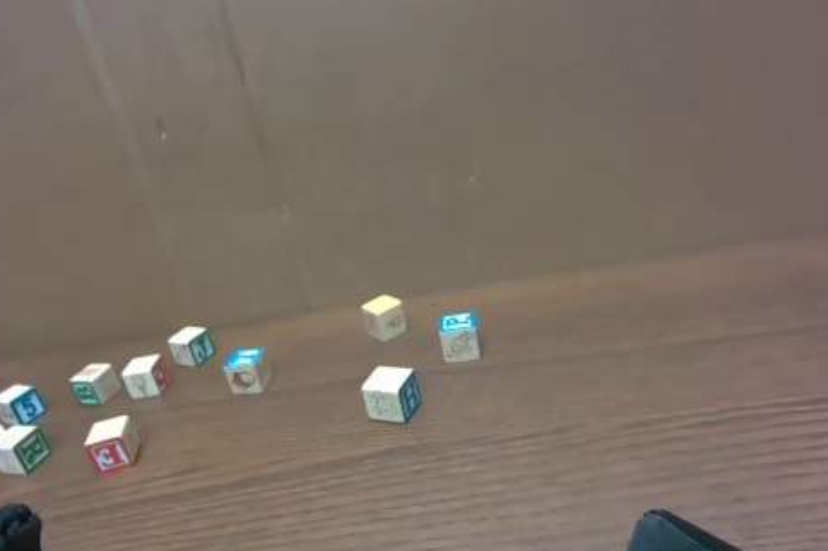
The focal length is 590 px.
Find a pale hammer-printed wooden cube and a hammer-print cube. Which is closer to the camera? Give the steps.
Pale hammer-printed wooden cube: pixel (384, 317), depth ≈ 54.1 cm
Hammer-print cube: pixel (111, 443), depth ≈ 45.4 cm
Compare the depths: 45.4 < 54.1
Closer to the camera: hammer-print cube
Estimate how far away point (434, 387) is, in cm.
46.7
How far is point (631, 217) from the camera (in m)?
0.557
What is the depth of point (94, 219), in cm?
64.8
